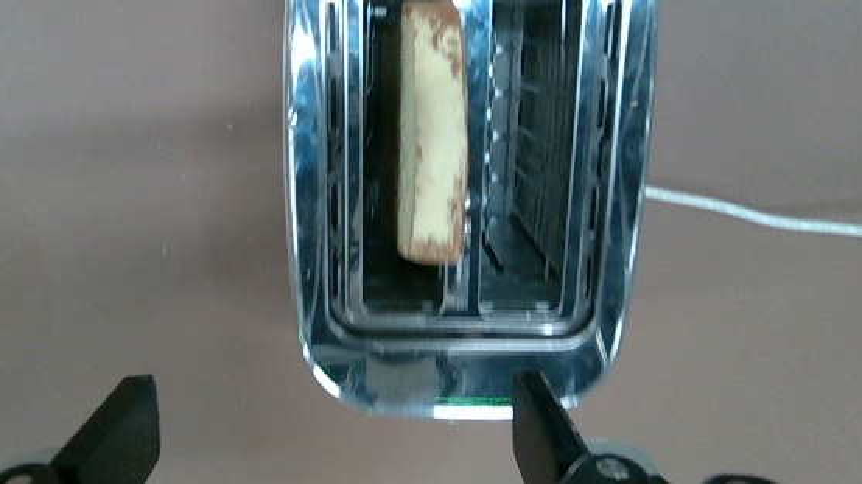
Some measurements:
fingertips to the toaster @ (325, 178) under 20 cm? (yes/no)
Yes
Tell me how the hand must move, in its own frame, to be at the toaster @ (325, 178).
Left: 0.9 cm / up: 4.3 cm / forward: 10.0 cm
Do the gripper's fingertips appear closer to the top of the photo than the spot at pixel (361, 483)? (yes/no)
Yes
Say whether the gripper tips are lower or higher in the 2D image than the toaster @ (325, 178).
Lower
